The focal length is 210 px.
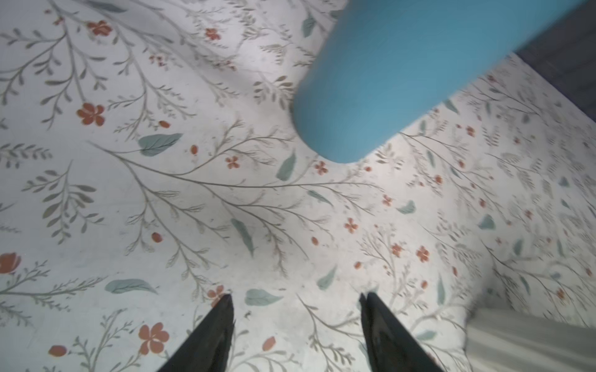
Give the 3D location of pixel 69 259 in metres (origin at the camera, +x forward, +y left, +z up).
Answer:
(0.141, 0.154, -0.046)

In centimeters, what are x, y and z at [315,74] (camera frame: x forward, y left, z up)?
(16.5, -1.4, 8.3)

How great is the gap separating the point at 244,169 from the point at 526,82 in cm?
54.7

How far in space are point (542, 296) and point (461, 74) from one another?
1.151 feet

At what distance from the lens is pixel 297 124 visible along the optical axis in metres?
0.206

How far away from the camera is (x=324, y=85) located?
156mm

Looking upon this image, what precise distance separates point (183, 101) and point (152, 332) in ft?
0.565

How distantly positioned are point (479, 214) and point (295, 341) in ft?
0.902

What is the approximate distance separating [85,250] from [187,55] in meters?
0.171

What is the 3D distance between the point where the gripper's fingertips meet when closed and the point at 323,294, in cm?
10.5

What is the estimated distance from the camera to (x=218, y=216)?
17.5 centimetres

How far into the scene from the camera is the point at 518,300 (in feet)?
0.860

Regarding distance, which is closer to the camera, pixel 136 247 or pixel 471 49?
pixel 471 49

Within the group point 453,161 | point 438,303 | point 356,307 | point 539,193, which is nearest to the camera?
point 356,307

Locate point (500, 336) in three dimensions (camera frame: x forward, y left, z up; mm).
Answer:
(199, -193, -134)

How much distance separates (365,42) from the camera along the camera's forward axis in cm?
11.7

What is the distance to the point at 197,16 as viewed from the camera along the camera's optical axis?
0.688 ft

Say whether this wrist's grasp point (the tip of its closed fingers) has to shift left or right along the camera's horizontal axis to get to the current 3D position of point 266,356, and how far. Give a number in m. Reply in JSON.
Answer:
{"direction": "left", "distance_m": 0.024}

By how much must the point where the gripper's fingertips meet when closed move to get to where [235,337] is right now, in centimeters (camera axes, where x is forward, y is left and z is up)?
(6.6, 4.7, -5.8)

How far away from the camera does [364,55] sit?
12.1cm

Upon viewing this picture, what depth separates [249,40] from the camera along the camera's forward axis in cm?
22.3

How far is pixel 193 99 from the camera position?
0.625 feet

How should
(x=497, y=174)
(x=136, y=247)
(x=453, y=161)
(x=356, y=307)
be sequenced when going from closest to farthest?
(x=136, y=247)
(x=356, y=307)
(x=453, y=161)
(x=497, y=174)

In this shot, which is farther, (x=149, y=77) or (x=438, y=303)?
(x=438, y=303)

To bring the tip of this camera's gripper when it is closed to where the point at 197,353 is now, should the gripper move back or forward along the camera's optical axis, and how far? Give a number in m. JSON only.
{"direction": "back", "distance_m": 0.032}

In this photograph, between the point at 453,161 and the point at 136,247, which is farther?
the point at 453,161

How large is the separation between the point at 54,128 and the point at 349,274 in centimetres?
26.2
